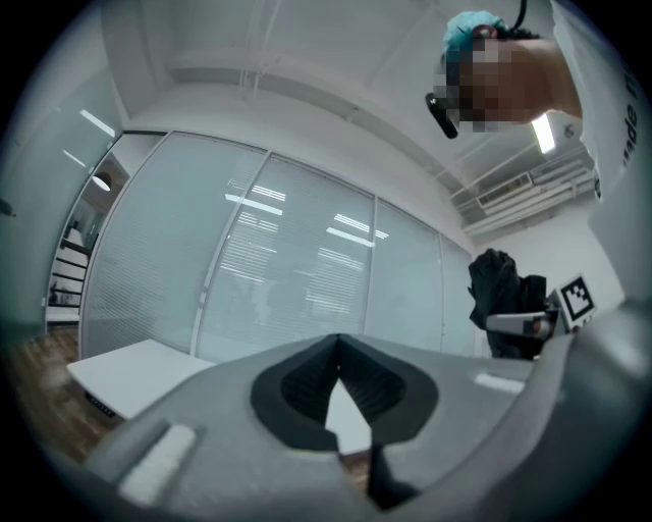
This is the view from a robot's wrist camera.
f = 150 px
<question>Quick one: depth of point (x=270, y=156)?</question>
<answer>about 1.33 meters</answer>
<question>camera to point (x=342, y=247) distance pls</question>
<answer>about 1.40 meters</answer>
<question>I need to know: is point (x=398, y=174) nearer the camera than point (x=429, y=321) is?</question>
<answer>no</answer>
